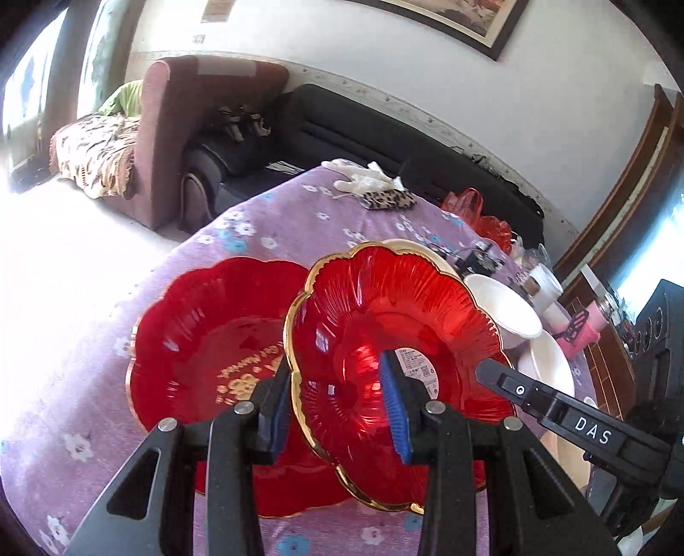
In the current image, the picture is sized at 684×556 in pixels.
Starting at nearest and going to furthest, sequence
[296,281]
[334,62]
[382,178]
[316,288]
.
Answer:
[316,288], [296,281], [382,178], [334,62]

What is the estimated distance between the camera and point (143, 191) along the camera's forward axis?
3.196 ft

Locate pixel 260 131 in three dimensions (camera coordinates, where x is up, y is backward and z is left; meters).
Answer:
(0.836, -1.180, 0.438)

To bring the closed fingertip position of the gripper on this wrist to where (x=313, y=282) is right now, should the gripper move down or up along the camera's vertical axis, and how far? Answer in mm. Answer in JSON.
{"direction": "up", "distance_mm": 38}

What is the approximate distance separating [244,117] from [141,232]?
83.5 cm

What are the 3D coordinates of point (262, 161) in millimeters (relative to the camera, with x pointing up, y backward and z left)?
(659, -1216, 413)

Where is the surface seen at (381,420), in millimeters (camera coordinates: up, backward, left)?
(-67, -121, -20)

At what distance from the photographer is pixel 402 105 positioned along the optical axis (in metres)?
1.32

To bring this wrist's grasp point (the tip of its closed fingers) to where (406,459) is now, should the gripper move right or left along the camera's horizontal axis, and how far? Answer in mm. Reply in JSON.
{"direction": "right", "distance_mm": 19}

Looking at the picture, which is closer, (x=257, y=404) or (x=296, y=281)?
(x=257, y=404)

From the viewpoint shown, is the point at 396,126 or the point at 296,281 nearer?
the point at 296,281

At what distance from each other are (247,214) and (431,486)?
34.2 centimetres

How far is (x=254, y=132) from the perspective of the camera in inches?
45.45

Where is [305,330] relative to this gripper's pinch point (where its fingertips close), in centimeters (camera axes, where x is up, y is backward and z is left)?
(1.5, 0.8, 1.7)

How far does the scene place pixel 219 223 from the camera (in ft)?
0.98

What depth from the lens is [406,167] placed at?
4.250 ft

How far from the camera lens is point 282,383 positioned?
94mm

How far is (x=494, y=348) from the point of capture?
17.1cm

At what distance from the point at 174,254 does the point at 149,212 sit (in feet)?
3.97

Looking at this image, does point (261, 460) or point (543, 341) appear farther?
point (543, 341)

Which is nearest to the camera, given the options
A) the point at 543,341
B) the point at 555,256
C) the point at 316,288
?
the point at 316,288

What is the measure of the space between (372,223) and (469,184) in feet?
3.81

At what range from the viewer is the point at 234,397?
0.588 ft

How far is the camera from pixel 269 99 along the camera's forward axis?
1.29 m

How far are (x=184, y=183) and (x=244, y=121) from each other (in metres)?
0.44

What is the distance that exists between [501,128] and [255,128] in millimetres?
1473

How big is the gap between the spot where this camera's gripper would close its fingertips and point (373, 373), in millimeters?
22
